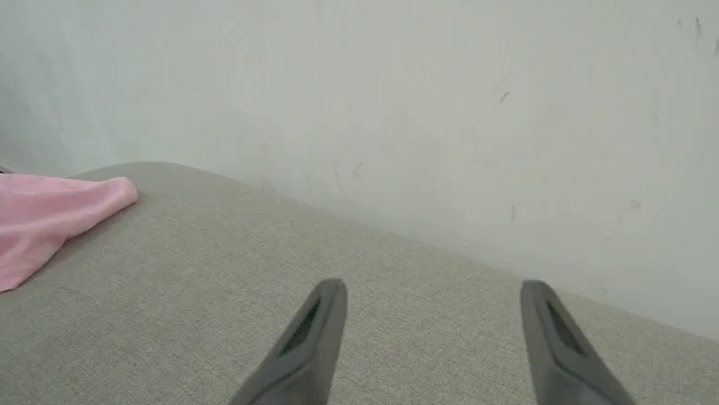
farther from viewpoint pixel (378, 173) vs pixel (618, 275)	pixel (378, 173)
pixel (270, 286) distance from lens (mm)	365
pixel (421, 46) camera depth (mm)	505
distance camera to pixel (337, 157) (mm)	655
depth to pixel (709, 206) (mm)	373
